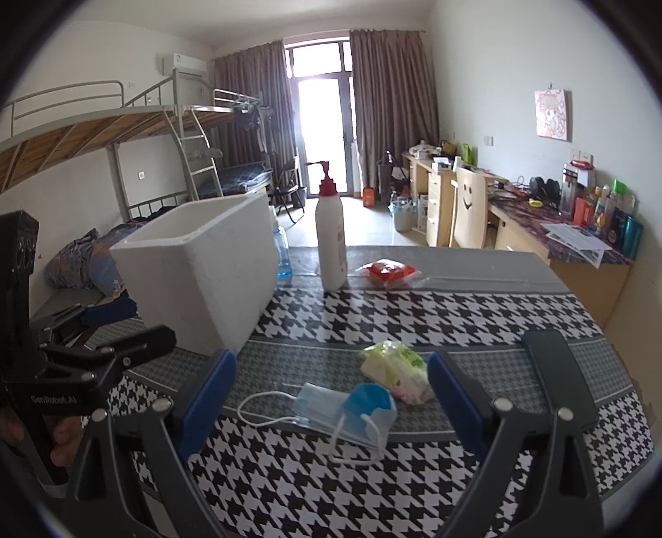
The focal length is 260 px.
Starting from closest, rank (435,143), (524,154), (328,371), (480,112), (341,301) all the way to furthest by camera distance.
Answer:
(328,371) → (341,301) → (524,154) → (480,112) → (435,143)

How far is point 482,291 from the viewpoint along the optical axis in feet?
1.224

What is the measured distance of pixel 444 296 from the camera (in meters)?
0.374

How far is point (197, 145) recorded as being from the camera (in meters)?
1.756

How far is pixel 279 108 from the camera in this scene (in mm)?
3070

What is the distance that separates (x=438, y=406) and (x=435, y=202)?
6.024ft

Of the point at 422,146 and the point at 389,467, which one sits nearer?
the point at 389,467

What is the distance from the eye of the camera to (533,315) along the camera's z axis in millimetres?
305

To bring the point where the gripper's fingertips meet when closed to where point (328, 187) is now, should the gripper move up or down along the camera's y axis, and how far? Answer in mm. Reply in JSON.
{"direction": "up", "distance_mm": 171}

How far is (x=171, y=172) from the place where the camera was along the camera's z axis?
259.2cm

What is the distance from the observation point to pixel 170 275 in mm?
227

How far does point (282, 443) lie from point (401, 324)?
21.3 cm

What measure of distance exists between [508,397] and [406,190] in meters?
3.019

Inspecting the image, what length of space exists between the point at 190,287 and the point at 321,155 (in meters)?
3.888

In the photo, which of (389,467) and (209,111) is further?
(209,111)

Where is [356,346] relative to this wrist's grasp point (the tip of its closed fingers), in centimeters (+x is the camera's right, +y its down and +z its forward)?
(3.0, 4.3, 17.6)

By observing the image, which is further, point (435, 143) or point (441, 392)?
point (435, 143)

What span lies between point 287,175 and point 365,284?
10.231 ft

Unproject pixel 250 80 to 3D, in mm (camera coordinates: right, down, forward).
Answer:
(-1240, -3082, 2823)

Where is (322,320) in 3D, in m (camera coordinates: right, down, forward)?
(-0.013, 0.053, 0.352)

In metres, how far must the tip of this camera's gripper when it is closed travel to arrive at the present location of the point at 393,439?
0.139

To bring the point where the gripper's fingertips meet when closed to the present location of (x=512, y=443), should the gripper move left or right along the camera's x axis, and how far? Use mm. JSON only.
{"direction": "right", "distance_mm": 50}

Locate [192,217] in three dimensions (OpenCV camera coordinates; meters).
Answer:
(-0.233, -0.108, 0.368)

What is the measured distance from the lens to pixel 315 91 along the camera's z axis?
3.038 m

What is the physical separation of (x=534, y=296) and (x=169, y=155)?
11.968 ft

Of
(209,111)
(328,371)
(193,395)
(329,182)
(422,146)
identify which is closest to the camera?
(193,395)

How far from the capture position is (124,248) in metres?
0.231
